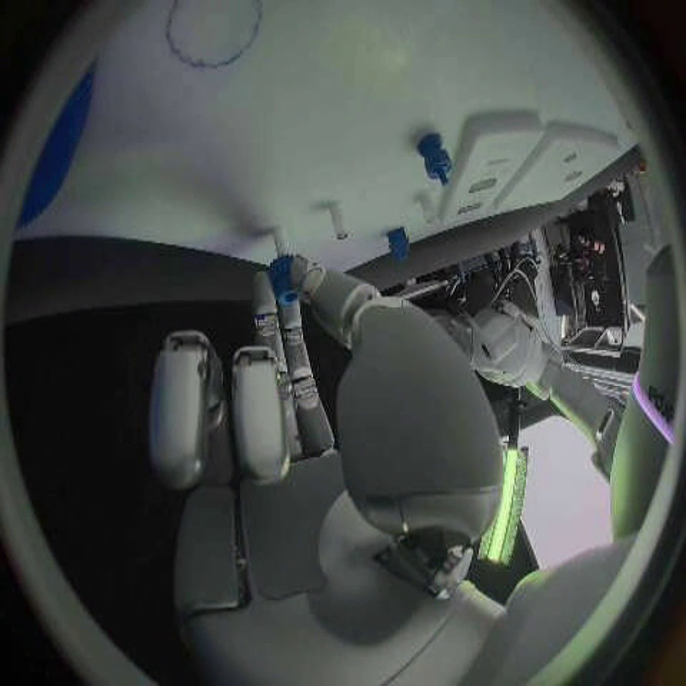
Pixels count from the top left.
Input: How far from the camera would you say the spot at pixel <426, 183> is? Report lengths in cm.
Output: 11.2
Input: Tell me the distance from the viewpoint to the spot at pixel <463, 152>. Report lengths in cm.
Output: 7.7
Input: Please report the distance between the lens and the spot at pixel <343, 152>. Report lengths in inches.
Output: 2.9
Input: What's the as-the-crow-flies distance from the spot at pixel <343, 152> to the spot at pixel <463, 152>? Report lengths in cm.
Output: 7.2
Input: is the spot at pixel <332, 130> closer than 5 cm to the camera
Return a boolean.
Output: False
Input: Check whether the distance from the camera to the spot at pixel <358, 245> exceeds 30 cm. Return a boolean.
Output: False
